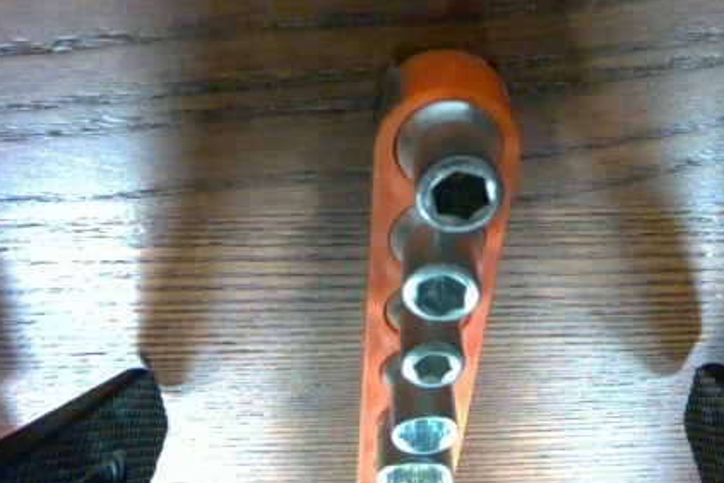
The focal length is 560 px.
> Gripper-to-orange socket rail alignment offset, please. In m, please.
Right: 0.002 metres, up: 0.058 metres
